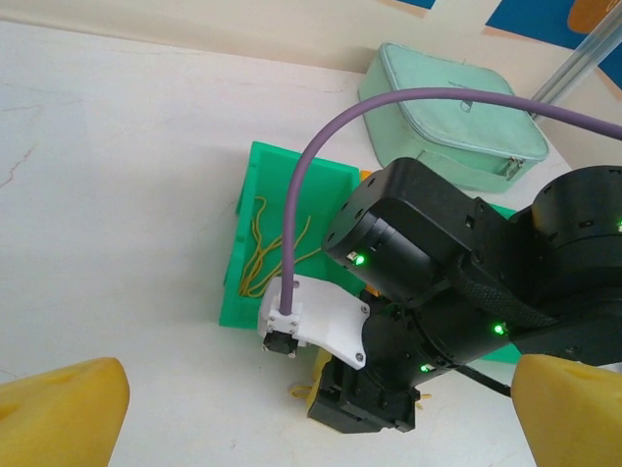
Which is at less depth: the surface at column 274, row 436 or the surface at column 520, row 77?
surface at column 274, row 436

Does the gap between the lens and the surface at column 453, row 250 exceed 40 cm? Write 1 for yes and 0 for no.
0

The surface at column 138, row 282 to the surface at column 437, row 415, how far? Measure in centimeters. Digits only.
31.4

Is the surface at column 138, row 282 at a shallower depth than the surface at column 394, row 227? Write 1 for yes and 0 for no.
0

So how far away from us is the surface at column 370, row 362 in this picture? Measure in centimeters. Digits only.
25.7

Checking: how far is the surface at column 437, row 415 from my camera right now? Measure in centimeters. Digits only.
37.7

